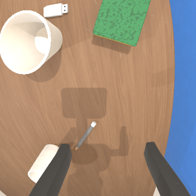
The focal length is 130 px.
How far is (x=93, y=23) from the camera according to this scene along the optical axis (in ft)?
0.590

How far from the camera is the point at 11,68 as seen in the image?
0.134 m

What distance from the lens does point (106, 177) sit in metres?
0.341

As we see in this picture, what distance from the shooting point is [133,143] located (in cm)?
27.7

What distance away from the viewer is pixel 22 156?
12.54 inches

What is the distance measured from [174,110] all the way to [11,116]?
91.2 cm

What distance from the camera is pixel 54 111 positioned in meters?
0.247

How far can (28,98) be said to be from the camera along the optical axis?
0.779ft

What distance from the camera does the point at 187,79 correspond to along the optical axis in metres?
0.588

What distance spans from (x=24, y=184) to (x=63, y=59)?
531 mm

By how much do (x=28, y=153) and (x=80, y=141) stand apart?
0.176m

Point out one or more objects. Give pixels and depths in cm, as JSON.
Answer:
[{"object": "cup", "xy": [28, 41], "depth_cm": 17.3}, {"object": "sponge", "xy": [121, 20], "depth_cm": 14.3}, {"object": "plug", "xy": [55, 10], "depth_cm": 16.2}, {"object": "pencil", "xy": [85, 135], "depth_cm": 26.0}]

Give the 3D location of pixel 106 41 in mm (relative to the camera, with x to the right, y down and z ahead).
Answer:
(12, -87, 191)

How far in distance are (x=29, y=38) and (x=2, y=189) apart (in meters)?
0.841

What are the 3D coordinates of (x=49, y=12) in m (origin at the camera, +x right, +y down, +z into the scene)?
(-0.076, -0.129, 0.164)
